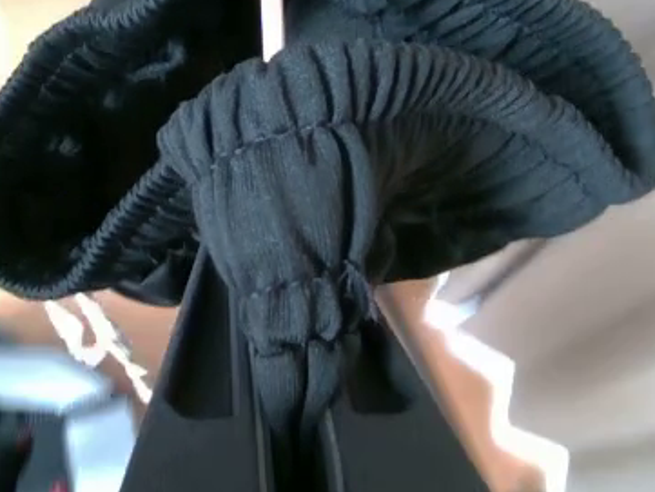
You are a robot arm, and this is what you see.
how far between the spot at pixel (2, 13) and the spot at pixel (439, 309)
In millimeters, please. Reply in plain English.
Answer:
Straight-line distance, the spot at pixel (2, 13) to the spot at pixel (439, 309): 1303 mm.
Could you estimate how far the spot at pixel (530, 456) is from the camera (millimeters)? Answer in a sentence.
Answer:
The camera's distance to the spot at pixel (530, 456) comes out to 1181 mm.
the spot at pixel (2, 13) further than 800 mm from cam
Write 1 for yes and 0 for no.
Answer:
1
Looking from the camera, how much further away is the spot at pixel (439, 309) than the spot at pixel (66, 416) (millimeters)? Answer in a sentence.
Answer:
The depth of the spot at pixel (439, 309) minus the depth of the spot at pixel (66, 416) comes out to 447 mm.
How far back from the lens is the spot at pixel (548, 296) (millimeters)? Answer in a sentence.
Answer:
The camera's distance to the spot at pixel (548, 296) comes out to 958 mm.
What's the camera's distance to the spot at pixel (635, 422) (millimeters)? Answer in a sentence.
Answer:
Looking through the camera, the spot at pixel (635, 422) is about 914 mm away.
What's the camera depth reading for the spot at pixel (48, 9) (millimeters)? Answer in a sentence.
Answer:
The depth at the spot at pixel (48, 9) is 1431 mm.
